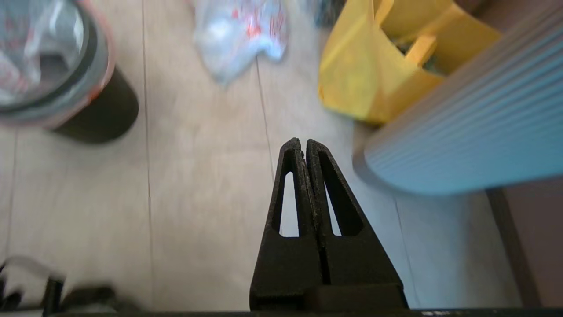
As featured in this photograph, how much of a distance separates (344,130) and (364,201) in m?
0.195

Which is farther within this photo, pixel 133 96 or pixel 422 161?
pixel 133 96

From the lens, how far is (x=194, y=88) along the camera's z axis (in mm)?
744

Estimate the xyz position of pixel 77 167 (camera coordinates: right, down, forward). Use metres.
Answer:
(-0.494, 0.019, 0.669)

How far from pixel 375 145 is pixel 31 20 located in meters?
0.678

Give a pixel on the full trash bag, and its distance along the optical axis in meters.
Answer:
(237, 35), 0.705 meters

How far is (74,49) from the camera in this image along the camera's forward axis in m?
0.508

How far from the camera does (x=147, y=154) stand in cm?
69.7

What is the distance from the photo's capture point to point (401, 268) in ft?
2.225

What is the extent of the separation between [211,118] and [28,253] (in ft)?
1.644

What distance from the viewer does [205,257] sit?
0.659m

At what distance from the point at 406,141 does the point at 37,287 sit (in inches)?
31.64

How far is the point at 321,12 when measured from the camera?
0.780 metres

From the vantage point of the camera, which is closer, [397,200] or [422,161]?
[422,161]

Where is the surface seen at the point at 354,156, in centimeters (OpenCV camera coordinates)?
(18.2, -0.6, 72.6)

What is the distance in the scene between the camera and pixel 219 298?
64.2 centimetres

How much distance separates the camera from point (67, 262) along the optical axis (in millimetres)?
613

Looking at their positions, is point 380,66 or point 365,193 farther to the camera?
point 365,193
